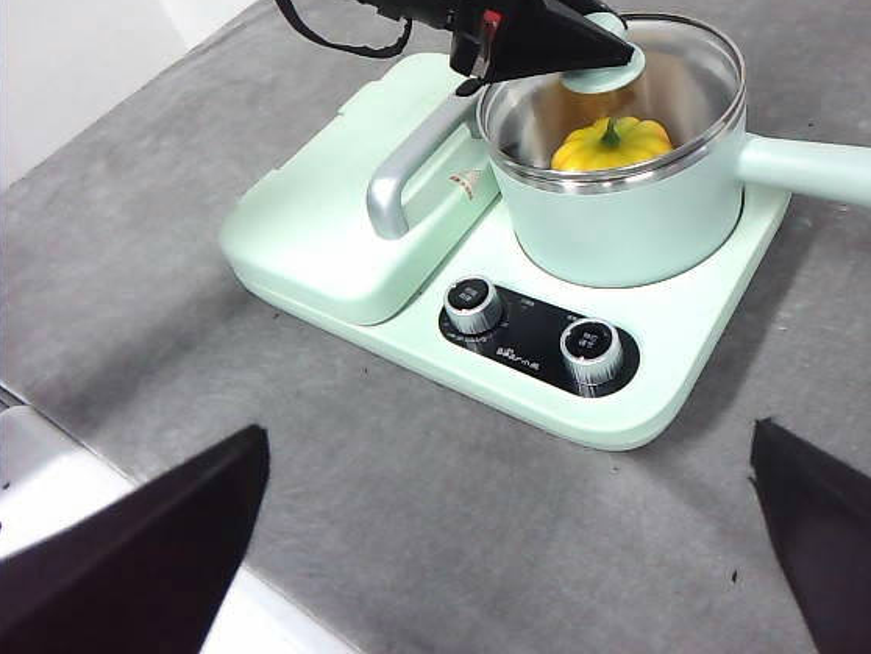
Give the along-axis distance from the fingertip plane to the yellow pumpkin.
Approx. 345 mm.
Sideways adjustment for the yellow pumpkin?
Right by 68 mm.
